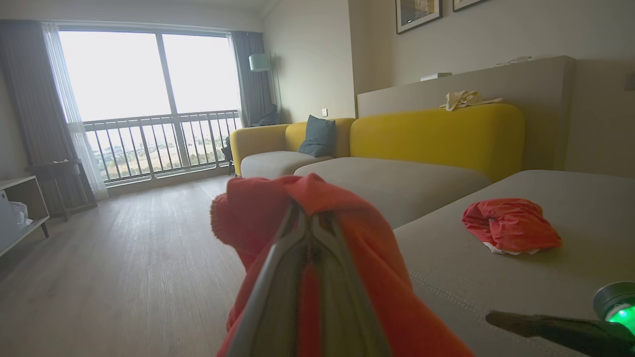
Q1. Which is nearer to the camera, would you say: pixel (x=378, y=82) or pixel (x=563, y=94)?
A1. pixel (x=563, y=94)

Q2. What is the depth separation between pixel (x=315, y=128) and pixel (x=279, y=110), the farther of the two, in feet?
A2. approx. 4.6 ft

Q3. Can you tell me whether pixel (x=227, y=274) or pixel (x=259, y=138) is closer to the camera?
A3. pixel (x=227, y=274)

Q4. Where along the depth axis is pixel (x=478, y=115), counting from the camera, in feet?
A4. approx. 4.0 ft

